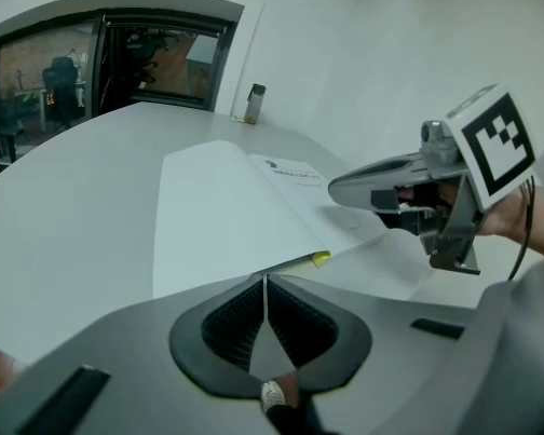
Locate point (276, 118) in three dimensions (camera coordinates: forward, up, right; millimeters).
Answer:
(889, 608, 35)

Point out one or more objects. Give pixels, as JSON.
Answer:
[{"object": "book", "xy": [232, 218]}]

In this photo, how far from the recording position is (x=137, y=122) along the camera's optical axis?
0.336 metres

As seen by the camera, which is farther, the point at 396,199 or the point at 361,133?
the point at 361,133

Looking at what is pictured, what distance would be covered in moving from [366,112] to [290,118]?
463mm

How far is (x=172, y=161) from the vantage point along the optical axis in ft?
0.768

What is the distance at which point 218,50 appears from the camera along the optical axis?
67.8cm

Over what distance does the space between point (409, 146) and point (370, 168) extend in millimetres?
585

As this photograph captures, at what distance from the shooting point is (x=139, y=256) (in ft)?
0.385

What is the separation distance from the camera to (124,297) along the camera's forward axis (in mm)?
89

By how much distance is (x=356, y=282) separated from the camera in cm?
17.9

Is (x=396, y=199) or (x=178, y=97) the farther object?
(x=178, y=97)

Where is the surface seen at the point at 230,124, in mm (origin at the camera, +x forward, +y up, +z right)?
(593, 382, -171)

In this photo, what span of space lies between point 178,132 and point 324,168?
438mm

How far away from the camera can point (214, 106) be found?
2.459 ft

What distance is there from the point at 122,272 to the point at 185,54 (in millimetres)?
2046

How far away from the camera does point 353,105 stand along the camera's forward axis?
2.172 ft

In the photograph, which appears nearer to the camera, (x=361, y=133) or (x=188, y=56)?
(x=361, y=133)
